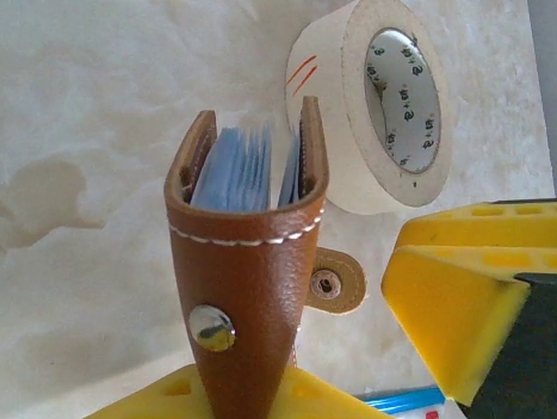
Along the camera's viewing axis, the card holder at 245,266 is 2.2 inches out.
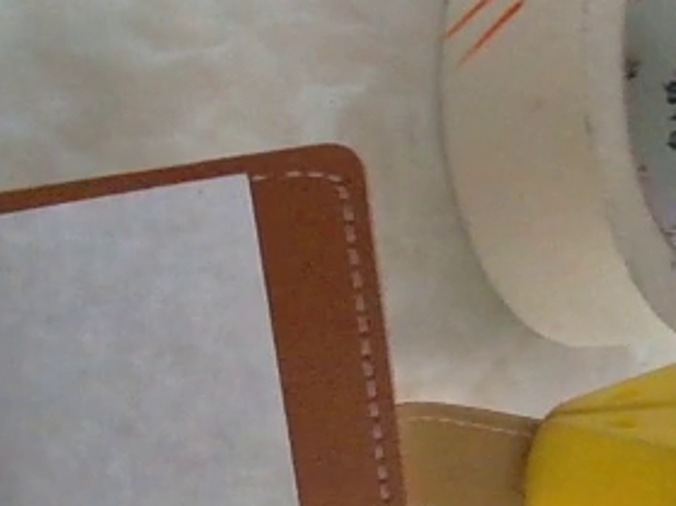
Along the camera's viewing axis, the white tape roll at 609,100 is 8.3 inches out.
